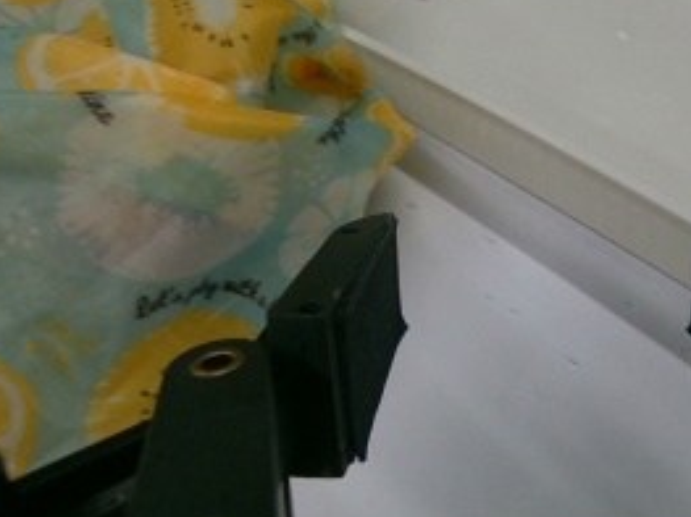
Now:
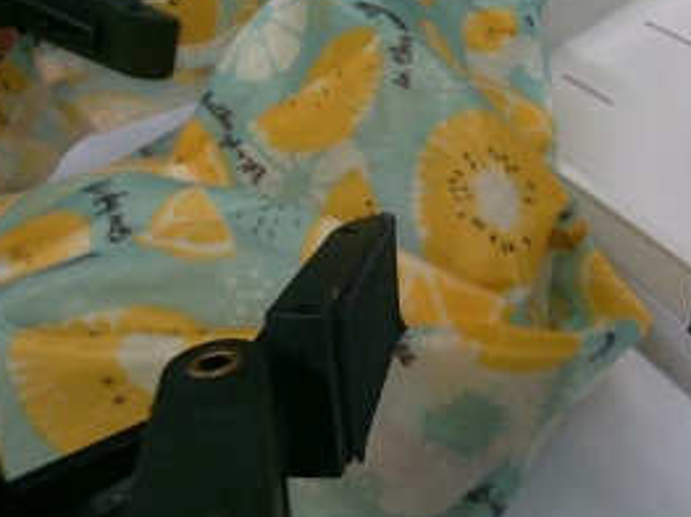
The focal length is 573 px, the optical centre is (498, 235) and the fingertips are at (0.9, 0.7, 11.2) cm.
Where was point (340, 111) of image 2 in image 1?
out of view
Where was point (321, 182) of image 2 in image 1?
[66, 29]
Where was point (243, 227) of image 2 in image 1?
out of view
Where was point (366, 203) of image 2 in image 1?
[106, 38]
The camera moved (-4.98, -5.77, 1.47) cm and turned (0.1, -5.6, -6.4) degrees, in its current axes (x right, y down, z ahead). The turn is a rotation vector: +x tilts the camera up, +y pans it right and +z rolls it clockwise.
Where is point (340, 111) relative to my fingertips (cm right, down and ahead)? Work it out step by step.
Same point in image 1: out of view, so can't triangulate
Depth by eye ≈ 15.4 cm
Right of the camera = (x - centre x) · depth / focal length = (340 - 498) · 15.4 / 573 = -4.2 cm
Down from the camera = (y - centre y) · depth / focal length = (111 - 235) · 15.4 / 573 = -3.3 cm
From the fingertips = (right, down, depth) - fingertips = (-4.2, -3.3, 15.4) - (0.9, 0.7, 11.2) = (-5.1, -4.0, 4.2) cm
Is that point where the fingertips would close? no
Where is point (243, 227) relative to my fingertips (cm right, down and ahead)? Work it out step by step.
Same point in image 1: out of view, so can't triangulate
Depth by eye ≈ 12.4 cm
Right of the camera = (x - centre x) · depth / focal length = (243 - 498) · 12.4 / 573 = -5.5 cm
Down from the camera = (y - centre y) · depth / focal length = (227 - 235) · 12.4 / 573 = -0.2 cm
From the fingertips = (right, down, depth) - fingertips = (-5.5, -0.2, 12.4) - (0.9, 0.7, 11.2) = (-6.4, -0.9, 1.2) cm
Is that point where the fingertips would close? no
